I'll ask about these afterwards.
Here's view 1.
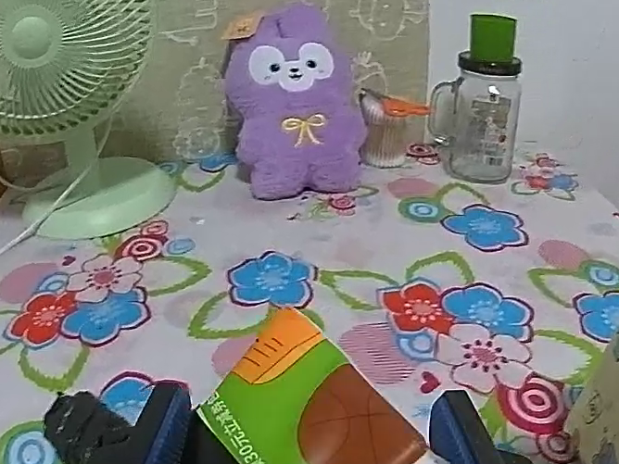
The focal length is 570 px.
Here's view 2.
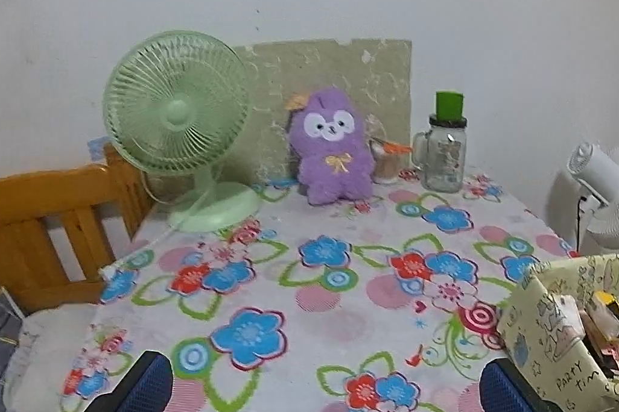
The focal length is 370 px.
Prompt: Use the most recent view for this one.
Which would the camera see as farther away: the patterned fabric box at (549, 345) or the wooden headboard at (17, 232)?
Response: Of the two, the patterned fabric box at (549, 345) and the wooden headboard at (17, 232), the farther is the wooden headboard.

